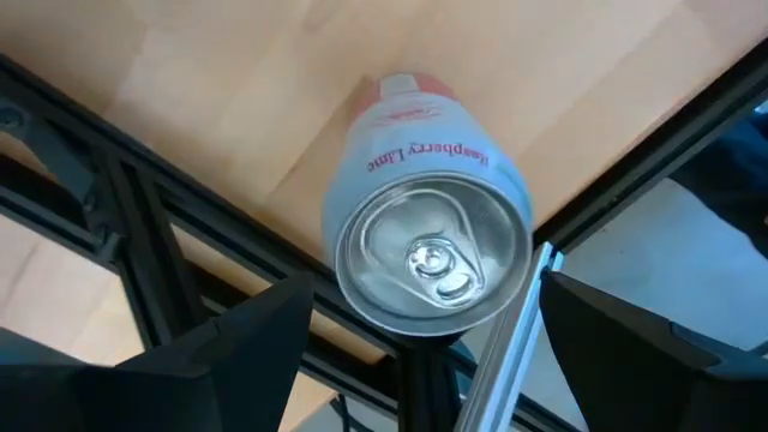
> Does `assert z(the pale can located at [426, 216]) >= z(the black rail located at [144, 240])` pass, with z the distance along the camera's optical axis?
No.
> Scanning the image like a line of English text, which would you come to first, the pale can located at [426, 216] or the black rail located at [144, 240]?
The black rail.
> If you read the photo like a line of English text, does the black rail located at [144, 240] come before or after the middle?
Before.
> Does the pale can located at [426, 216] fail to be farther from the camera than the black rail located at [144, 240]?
Yes.
